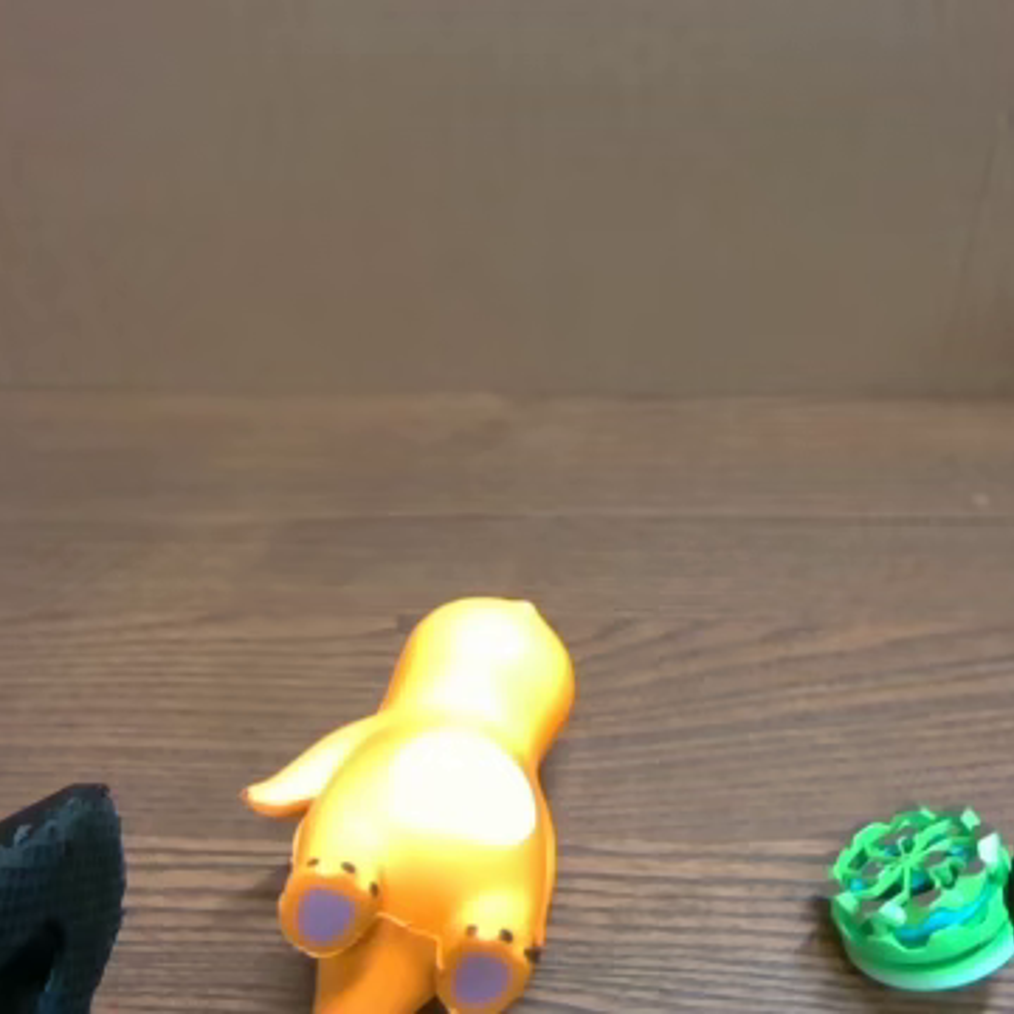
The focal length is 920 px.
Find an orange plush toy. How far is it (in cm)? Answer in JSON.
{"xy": [415, 899], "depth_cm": 20.9}
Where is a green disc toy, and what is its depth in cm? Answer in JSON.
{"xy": [922, 868], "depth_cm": 24.7}
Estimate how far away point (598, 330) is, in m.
0.589
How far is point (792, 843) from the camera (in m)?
0.295
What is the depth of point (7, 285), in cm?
57.9
